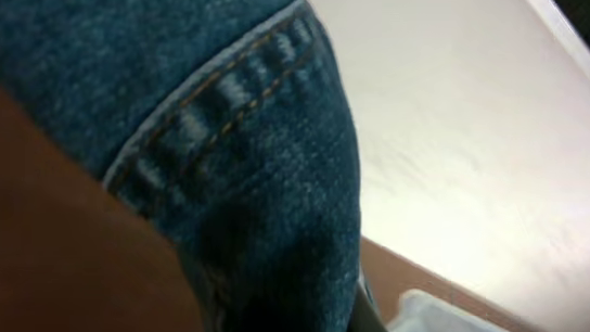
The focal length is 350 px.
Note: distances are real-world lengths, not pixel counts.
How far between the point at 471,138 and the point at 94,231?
0.435m

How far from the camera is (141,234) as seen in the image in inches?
12.43

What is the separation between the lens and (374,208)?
0.523 m

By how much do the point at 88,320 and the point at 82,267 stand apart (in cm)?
4.1

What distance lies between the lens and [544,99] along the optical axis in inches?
16.55

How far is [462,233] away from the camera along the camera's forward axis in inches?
22.12

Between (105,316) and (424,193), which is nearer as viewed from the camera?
(105,316)

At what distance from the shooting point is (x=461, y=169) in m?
0.484

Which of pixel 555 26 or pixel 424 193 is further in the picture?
pixel 424 193

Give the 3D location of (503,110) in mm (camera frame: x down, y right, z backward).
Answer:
(-71, 264, -429)

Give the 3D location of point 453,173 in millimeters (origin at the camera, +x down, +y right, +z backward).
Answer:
(10, 225, -486)

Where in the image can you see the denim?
(216, 111)

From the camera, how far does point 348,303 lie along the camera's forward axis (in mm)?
72

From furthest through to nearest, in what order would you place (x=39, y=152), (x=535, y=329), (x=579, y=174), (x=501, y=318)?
1. (x=535, y=329)
2. (x=501, y=318)
3. (x=579, y=174)
4. (x=39, y=152)

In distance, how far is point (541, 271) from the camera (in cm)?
63.2

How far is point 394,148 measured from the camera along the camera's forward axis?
0.458 meters

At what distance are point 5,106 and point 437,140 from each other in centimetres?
46.3

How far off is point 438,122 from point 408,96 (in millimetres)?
59
